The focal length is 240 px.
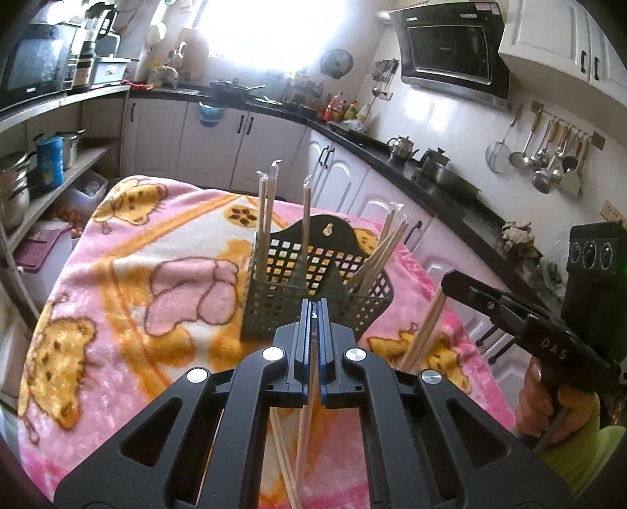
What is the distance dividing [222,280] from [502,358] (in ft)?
2.072

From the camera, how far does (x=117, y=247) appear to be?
12.10 inches

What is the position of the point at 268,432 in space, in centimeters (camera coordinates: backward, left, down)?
(-20.0, 4.8, 19.5)

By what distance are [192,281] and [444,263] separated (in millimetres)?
624

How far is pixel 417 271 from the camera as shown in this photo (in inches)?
23.81

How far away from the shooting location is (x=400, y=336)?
0.385 metres

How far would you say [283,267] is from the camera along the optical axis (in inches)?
12.79

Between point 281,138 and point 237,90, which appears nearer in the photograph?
point 237,90

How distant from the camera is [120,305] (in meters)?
0.241

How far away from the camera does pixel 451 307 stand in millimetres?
571

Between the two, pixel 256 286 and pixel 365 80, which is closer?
pixel 256 286

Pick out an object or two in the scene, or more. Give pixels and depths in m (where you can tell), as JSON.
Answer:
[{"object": "dark perforated utensil holder", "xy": [313, 274]}, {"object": "pink cartoon blanket", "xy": [129, 282], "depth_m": 0.275}]

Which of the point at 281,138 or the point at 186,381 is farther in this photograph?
the point at 281,138

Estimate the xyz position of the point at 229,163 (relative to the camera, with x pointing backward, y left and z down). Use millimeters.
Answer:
(-1511, 570, -591)

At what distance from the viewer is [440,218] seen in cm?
62.1

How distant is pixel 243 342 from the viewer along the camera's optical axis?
284mm

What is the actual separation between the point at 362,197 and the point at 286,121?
2.892 ft

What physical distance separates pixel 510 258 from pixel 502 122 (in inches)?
32.81
